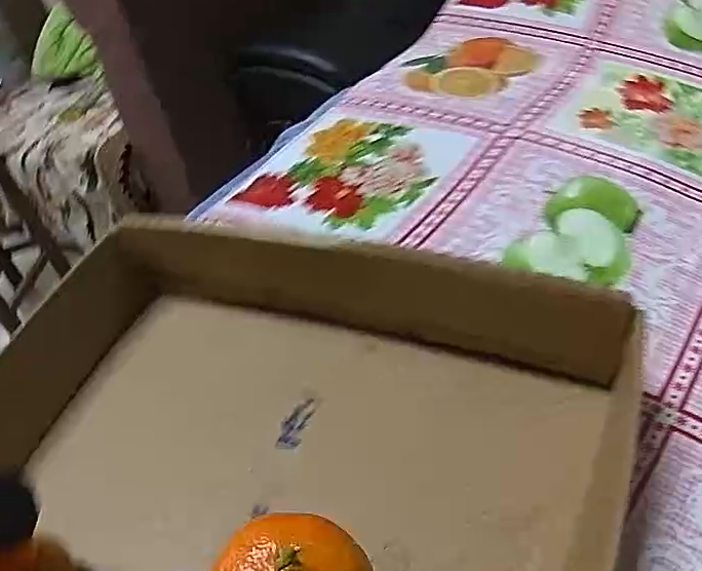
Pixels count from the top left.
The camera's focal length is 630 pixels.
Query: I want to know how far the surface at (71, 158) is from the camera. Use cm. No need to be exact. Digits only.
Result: 155
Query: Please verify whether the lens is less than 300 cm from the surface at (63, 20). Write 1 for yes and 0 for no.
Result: 1
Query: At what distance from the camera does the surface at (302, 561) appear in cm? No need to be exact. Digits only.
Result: 11
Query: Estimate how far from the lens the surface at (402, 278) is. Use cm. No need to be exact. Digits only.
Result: 21
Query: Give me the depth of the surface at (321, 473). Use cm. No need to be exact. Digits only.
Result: 18
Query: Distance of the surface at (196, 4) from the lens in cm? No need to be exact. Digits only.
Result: 119
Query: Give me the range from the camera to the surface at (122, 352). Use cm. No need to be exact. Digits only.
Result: 24
